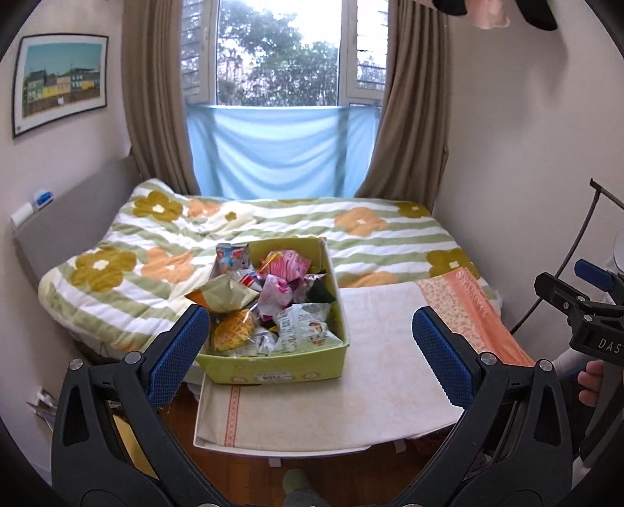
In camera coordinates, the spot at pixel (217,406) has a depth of 0.31 meters.
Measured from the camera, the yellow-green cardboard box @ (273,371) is 0.32 meters away.
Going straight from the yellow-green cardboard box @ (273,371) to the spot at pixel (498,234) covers 1.05 meters.
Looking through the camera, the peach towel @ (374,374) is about 0.38 meters away.
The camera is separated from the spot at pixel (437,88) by 1.11 meters.
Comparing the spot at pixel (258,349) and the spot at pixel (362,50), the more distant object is the spot at pixel (362,50).
